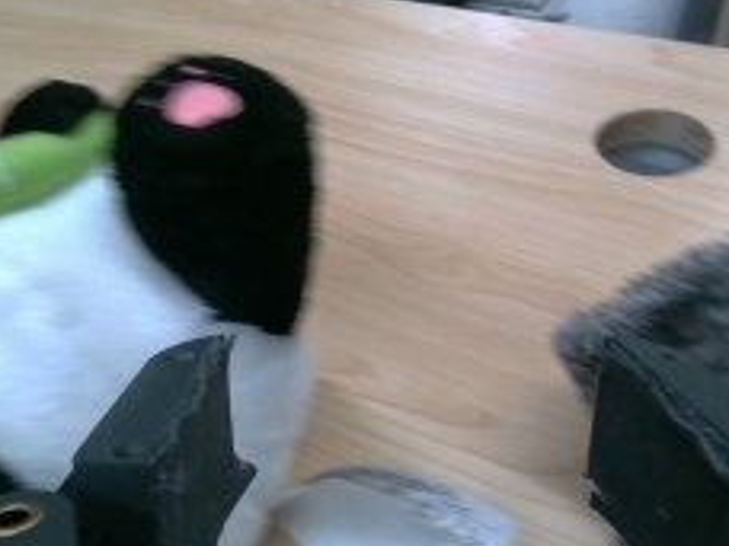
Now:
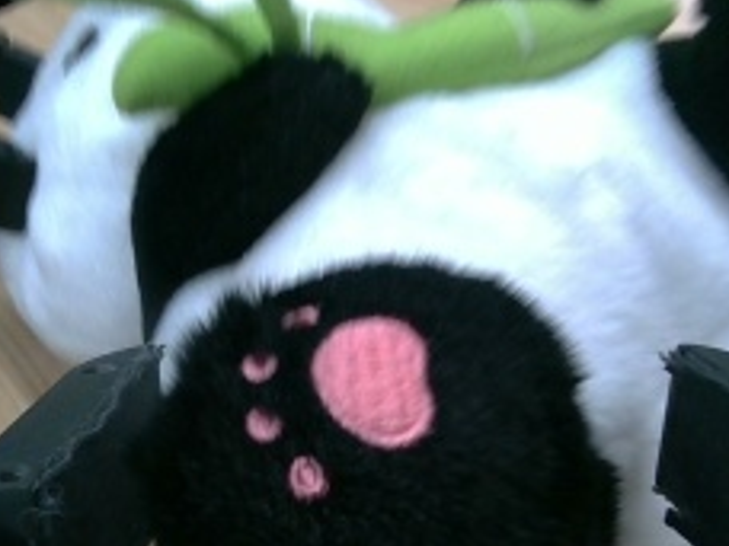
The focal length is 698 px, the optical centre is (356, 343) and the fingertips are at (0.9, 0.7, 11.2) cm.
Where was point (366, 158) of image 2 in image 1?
out of view
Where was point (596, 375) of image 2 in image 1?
[24, 447]
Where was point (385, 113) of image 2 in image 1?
out of view
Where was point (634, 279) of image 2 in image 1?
[62, 365]
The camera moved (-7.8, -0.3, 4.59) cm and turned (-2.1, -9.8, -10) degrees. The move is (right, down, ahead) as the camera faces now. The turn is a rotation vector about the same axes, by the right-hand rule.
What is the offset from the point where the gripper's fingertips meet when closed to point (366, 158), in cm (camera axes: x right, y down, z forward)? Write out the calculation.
In image 1: out of view, so can't triangulate
Estimated depth ≈ 12.0 cm
Right of the camera = (x - centre x) * depth / focal length = (366 - 356) * 12.0 / 698 = 0.2 cm
Down from the camera = (y - centre y) * depth / focal length = (158 - 343) * 12.0 / 698 = -3.2 cm
Offset = (right, down, depth) - fingertips = (0.2, -3.2, 12.0) - (0.9, 0.7, 11.2) = (-0.7, -3.9, 0.8) cm
Between the fingers? no
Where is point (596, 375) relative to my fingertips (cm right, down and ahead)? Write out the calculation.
In image 1: (24, 447)
Lens distortion: small
Corrected for the turn = (24, 447) rotated by (2.1, 9.8, 10) degrees = (151, 370)
Parallax in x = 151 - 596 = -445 px
Pixels from centre = 151 - 356 = -205 px
Depth = (focal length * move right - pixels from centre * move ahead) / parallax = (698 * (-7.8) - (-205) * 4.59) / (-445) = (-5444.4 - (-940.95)) / (-445) = -4503.45 / (-445) = 10.1 cm
Right of the camera = (x - centre x) * depth / focal length = (596 - 356) * 10.1 / 698 = 3.5 cm
Down from the camera = (y - centre y) * depth / focal length = (375 - 343) * 10.1 / 698 = 0.5 cm
Offset = (right, down, depth) - fingertips = (3.5, 0.5, 10.1) - (0.9, 0.7, 11.2) = (2.6, -0.2, -1.1) cm
Between the fingers? maybe
